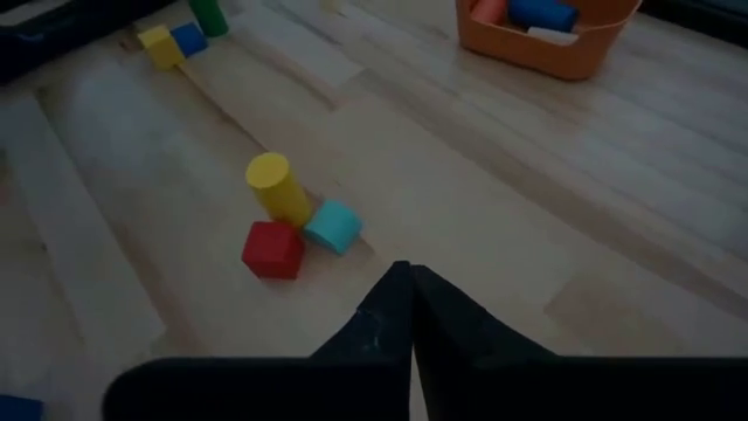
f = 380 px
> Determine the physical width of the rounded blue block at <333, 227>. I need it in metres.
Approximately 0.034 meters.
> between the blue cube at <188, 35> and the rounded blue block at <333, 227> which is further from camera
I think the blue cube.
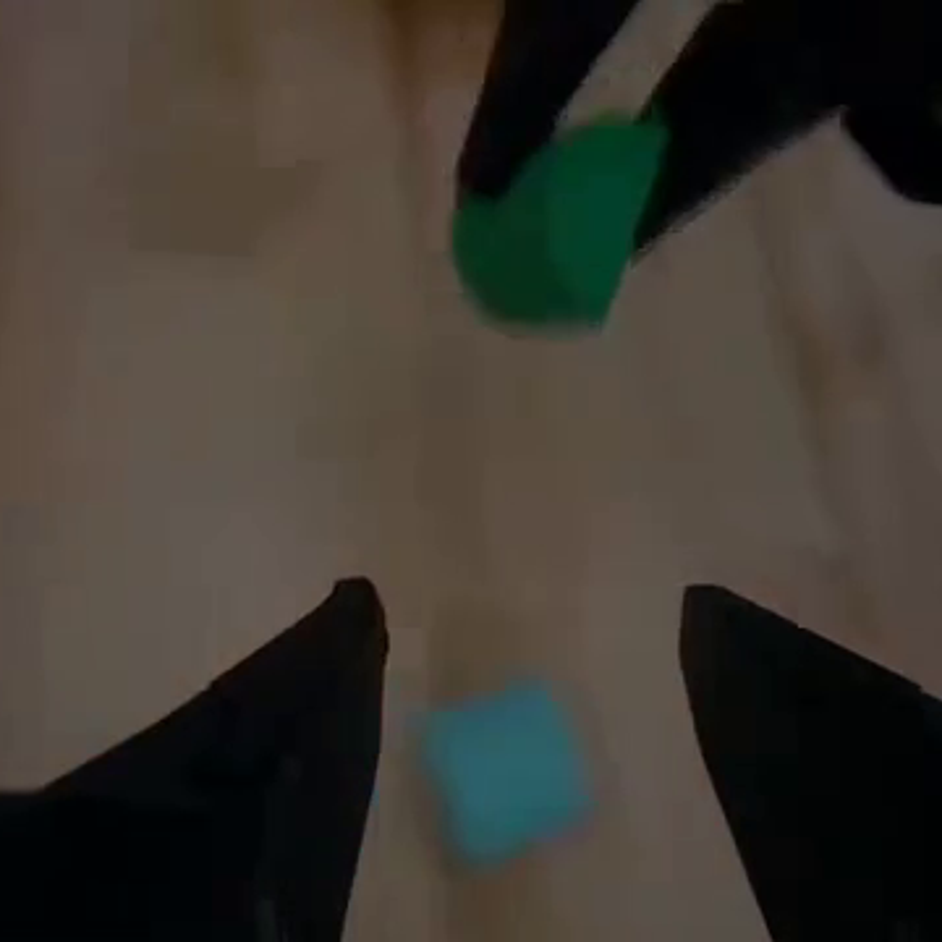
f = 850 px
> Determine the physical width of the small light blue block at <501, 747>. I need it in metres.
Approximately 0.032 meters.
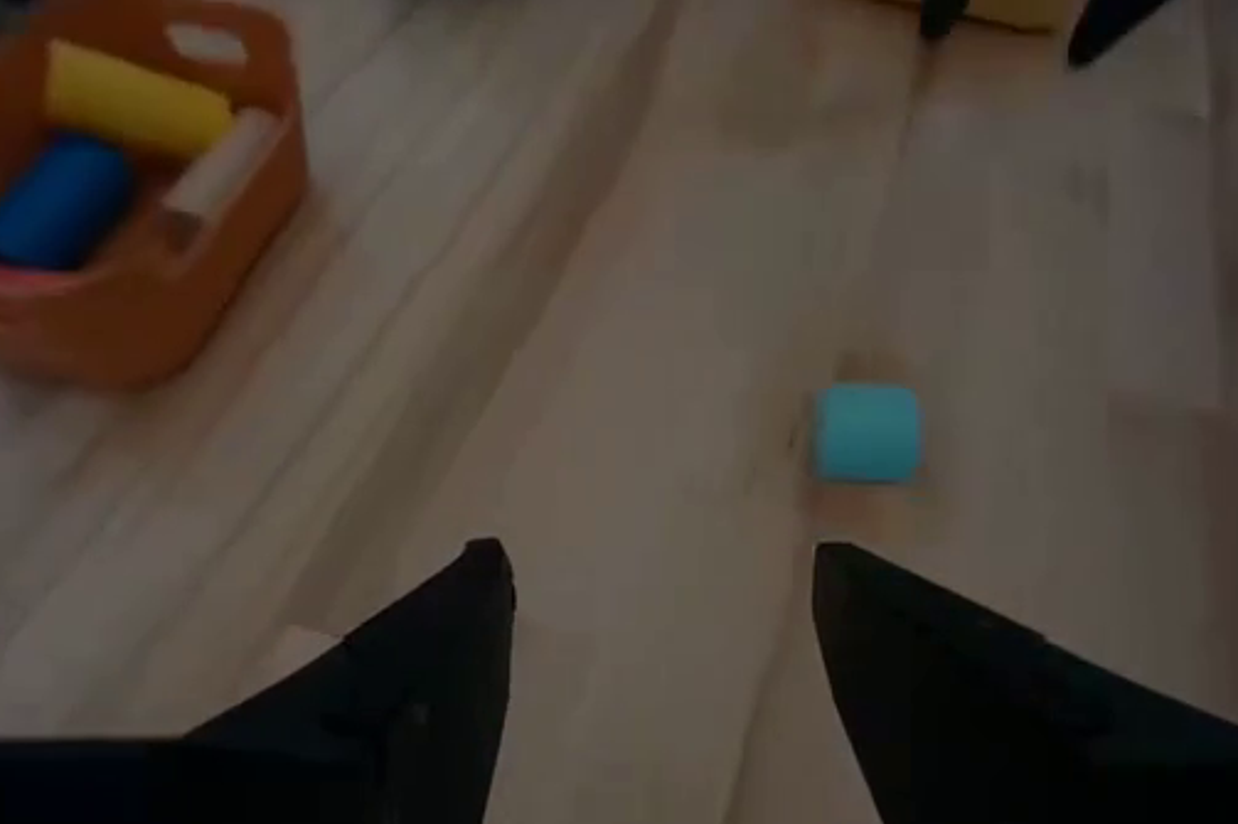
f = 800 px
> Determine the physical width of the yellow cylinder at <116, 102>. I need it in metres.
Approximately 0.030 meters.
